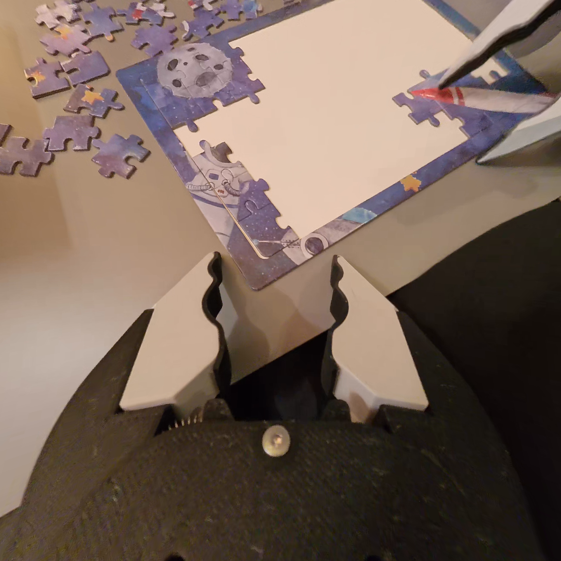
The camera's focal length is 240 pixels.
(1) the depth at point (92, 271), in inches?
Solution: 5.7
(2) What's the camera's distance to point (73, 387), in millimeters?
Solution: 127
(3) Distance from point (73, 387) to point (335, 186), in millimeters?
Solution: 200
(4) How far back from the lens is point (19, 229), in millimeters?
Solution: 151
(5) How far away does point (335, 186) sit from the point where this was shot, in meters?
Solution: 0.168
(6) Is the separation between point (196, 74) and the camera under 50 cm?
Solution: yes
